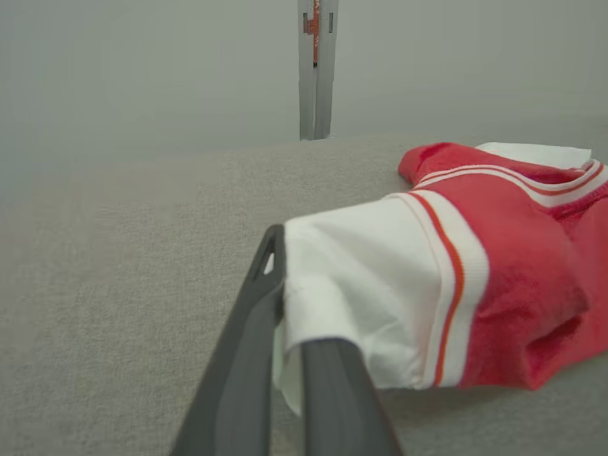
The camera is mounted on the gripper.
the spot at pixel (398, 108) or the spot at pixel (308, 59) farther away = The spot at pixel (398, 108).
excess range of the spot at pixel (555, 72) relative to the spot at pixel (111, 223) = 53.5 centimetres.
range to the spot at pixel (9, 342) = 18.1 centimetres.
depth of the spot at pixel (100, 188) = 32.7 centimetres.
